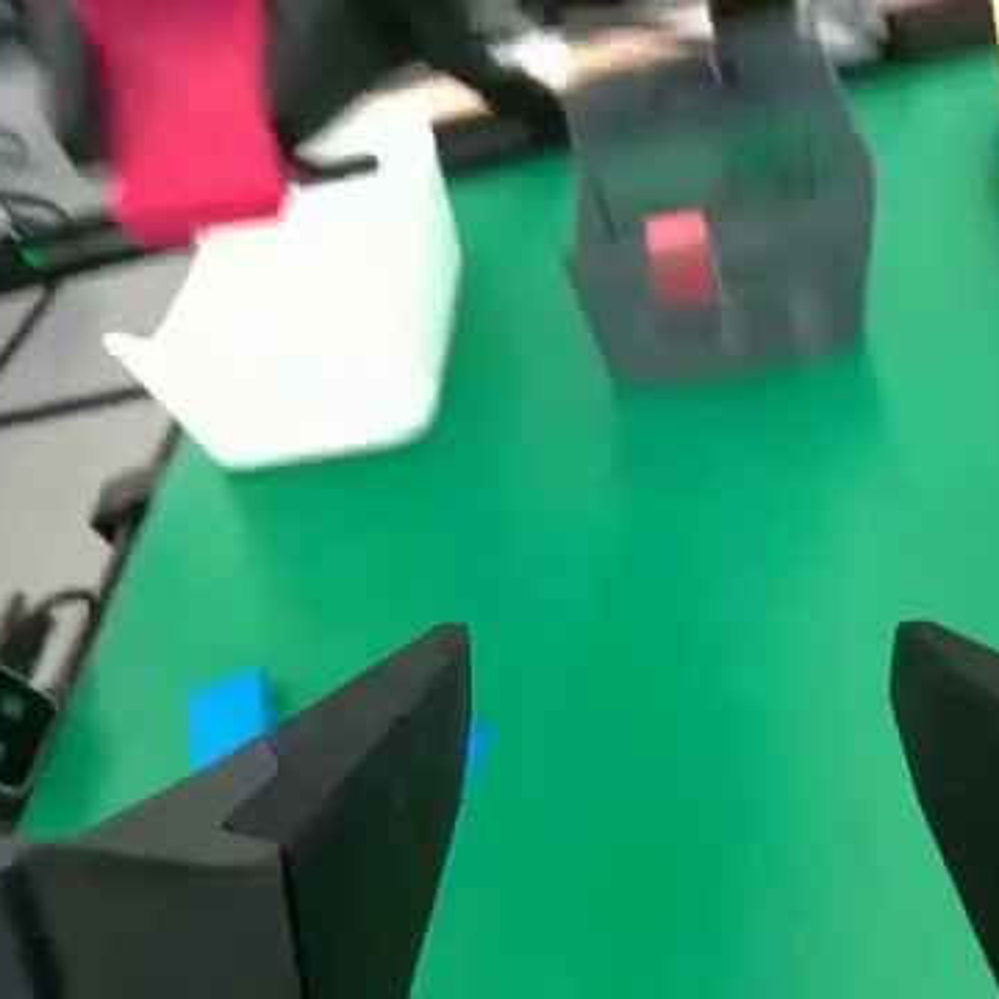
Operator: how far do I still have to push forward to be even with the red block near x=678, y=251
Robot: About 27.2 centimetres
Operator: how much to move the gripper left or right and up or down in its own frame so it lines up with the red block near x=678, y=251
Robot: 2.3 centimetres to the right, 2.5 centimetres up
